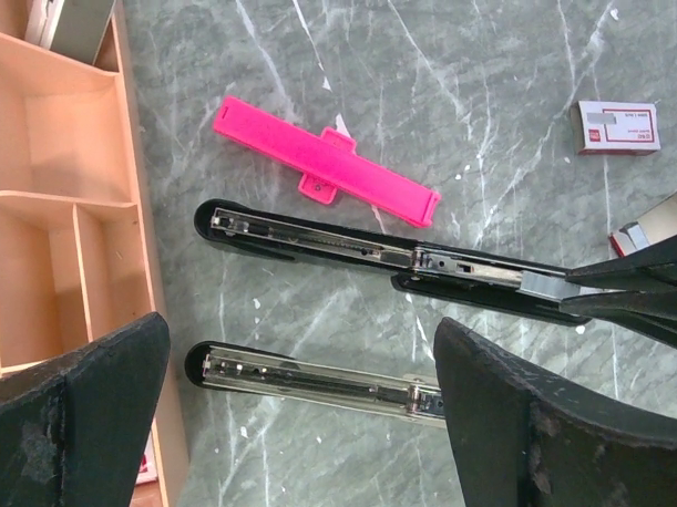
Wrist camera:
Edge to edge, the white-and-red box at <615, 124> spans 4 centimeters.
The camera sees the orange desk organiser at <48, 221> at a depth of 27 centimeters.
